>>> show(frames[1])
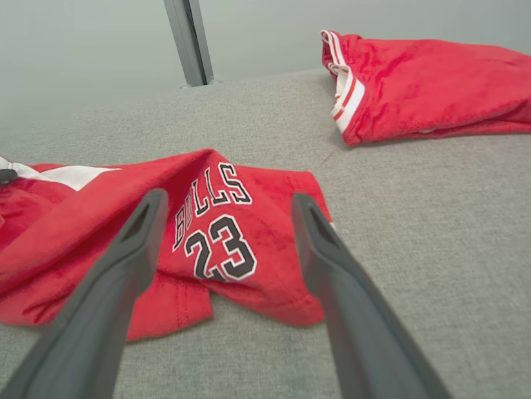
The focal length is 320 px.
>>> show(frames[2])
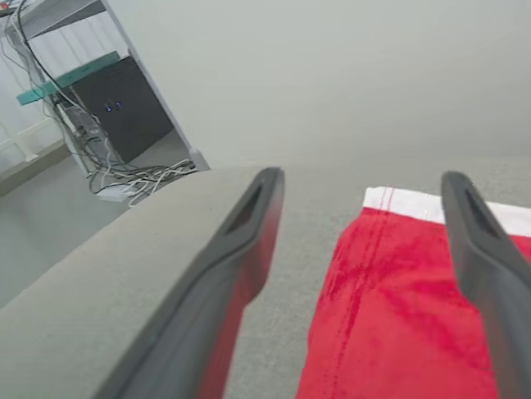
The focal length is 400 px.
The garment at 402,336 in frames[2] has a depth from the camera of nineteen centimetres.
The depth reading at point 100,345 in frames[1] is six centimetres.
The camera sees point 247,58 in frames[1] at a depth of sixty-seven centimetres.
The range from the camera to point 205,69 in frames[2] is ninety-nine centimetres.
